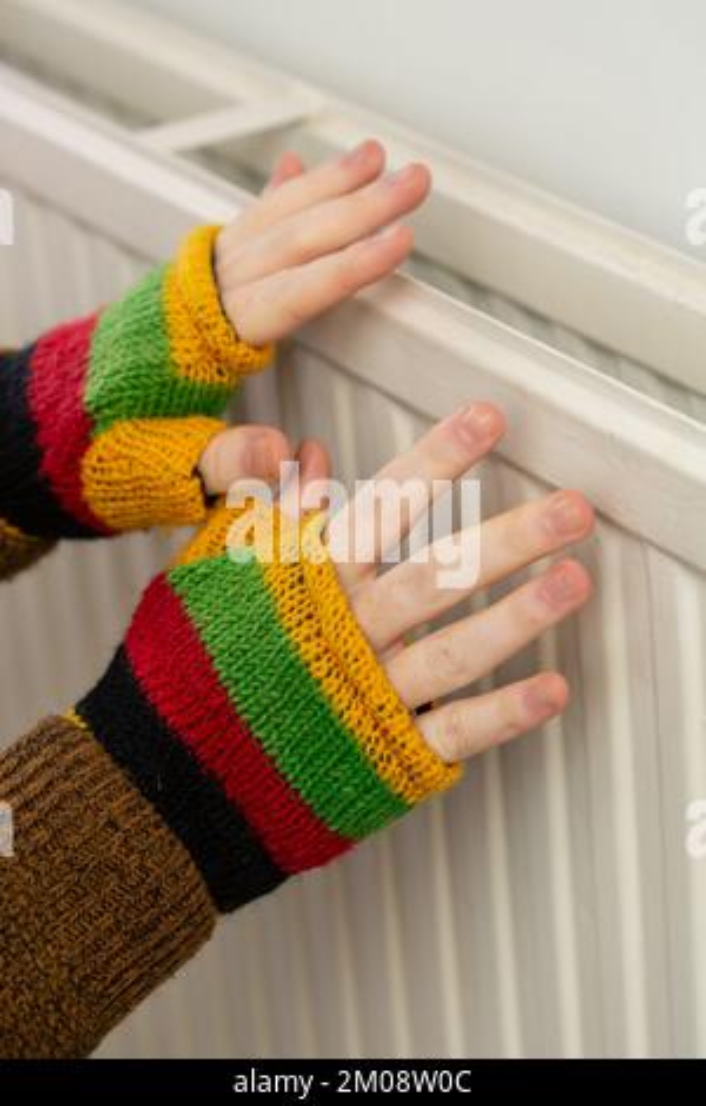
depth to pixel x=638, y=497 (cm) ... 73.7
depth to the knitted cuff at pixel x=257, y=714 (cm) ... 79.1
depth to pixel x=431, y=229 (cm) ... 87.0
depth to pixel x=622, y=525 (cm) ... 74.7
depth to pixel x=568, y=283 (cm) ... 82.6
